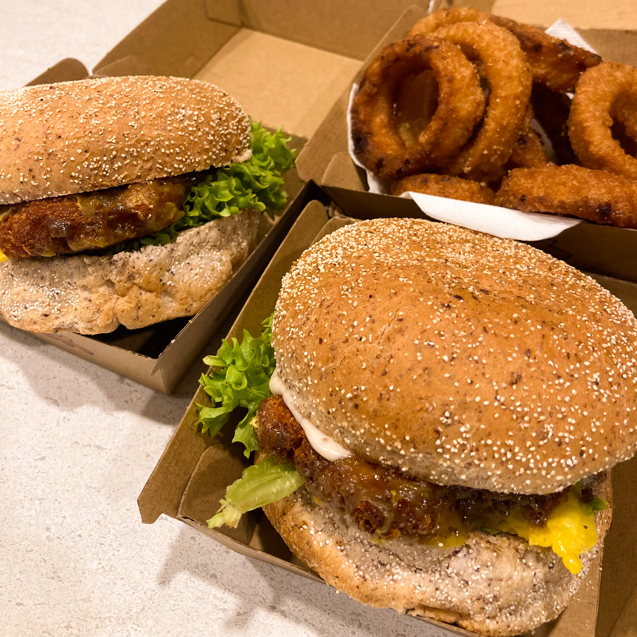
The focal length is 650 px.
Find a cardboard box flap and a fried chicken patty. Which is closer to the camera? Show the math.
Cardboard box flap: at (188, 434), depth: about 22.2 cm
Fried chicken patty: at (392, 490), depth: about 19.2 cm
Comparison: 19.2 < 22.2
Answer: fried chicken patty
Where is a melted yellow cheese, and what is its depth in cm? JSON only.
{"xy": [562, 531], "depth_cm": 19.7}
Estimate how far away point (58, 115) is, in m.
0.232
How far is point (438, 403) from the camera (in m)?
0.182
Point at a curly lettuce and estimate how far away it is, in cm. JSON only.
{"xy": [232, 188], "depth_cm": 26.4}
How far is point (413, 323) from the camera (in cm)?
18.9
